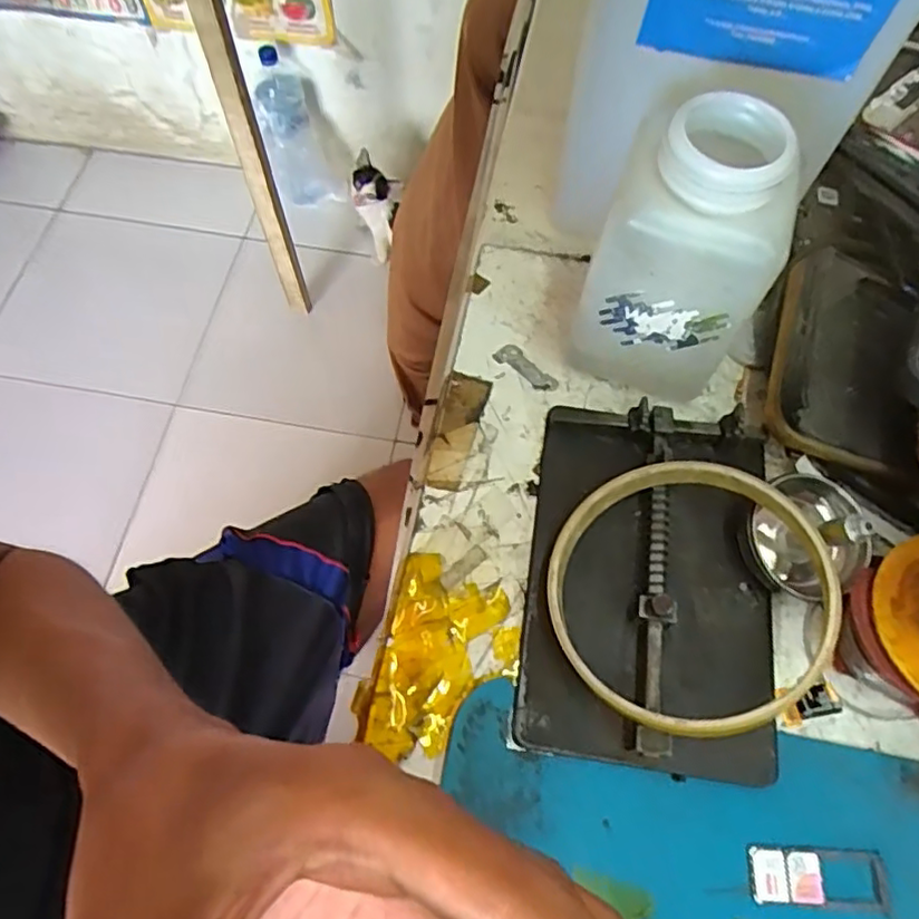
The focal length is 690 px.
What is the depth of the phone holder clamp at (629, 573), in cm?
22.1
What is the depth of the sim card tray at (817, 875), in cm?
19.3
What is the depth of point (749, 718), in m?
0.20
